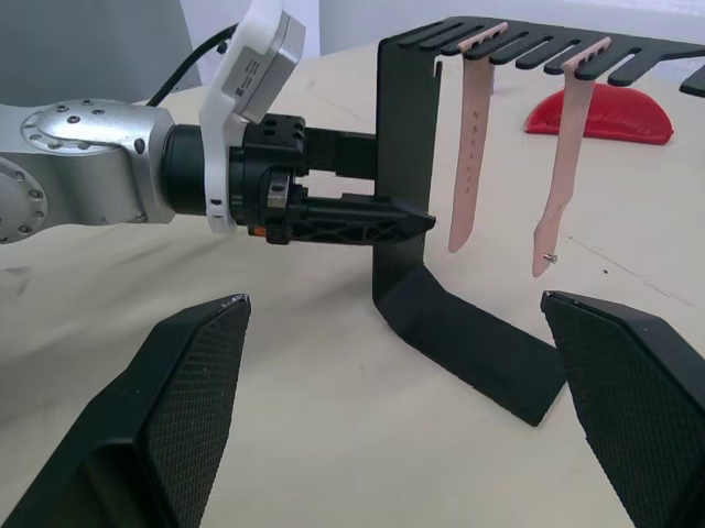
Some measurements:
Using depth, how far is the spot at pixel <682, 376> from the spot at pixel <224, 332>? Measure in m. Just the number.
0.076
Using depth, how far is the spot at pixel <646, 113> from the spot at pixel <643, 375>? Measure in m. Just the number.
0.506
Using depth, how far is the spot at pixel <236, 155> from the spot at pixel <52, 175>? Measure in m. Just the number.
0.086
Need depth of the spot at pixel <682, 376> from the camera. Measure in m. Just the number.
0.062
